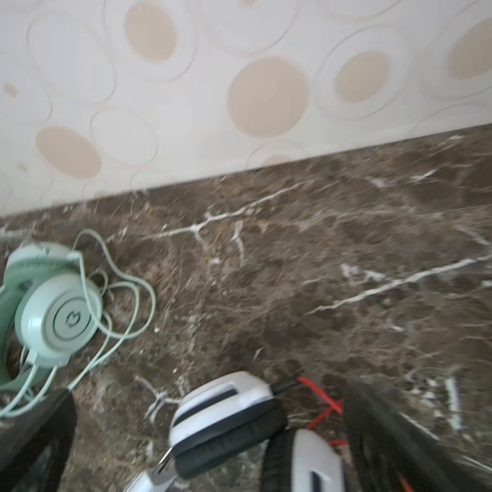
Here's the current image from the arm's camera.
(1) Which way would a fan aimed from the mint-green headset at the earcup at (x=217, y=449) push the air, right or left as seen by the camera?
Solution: Right.
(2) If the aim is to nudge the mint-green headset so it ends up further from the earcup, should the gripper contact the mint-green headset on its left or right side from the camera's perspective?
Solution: Right.
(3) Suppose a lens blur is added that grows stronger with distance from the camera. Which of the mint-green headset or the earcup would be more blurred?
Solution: The mint-green headset.
